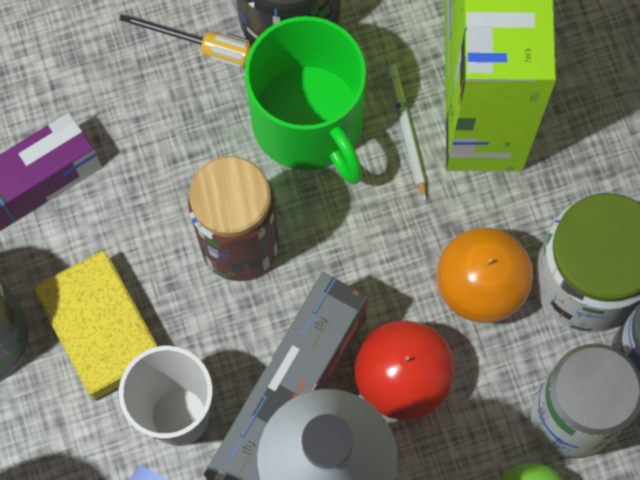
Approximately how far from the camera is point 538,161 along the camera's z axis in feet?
4.249

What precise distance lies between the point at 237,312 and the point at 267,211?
0.455 ft

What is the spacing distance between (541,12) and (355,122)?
19.8 centimetres

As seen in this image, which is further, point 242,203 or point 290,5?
point 290,5

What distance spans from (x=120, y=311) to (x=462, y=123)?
29.9cm

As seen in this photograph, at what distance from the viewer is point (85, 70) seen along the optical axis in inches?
51.94

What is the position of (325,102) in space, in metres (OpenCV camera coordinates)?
(0.005, -0.113, 1.306)

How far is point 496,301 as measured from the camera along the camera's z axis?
3.948ft

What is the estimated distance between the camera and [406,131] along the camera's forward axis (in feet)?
4.246

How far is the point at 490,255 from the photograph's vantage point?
47.37 inches

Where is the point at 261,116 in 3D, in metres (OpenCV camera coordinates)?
(-0.045, -0.094, 1.213)

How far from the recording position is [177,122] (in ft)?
4.286

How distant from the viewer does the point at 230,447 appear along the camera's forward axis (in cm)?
115.0

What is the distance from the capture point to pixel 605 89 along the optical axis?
4.303 feet

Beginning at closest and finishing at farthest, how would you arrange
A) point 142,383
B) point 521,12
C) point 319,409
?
point 319,409
point 521,12
point 142,383

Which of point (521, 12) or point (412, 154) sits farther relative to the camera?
point (412, 154)

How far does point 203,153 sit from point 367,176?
13.5cm
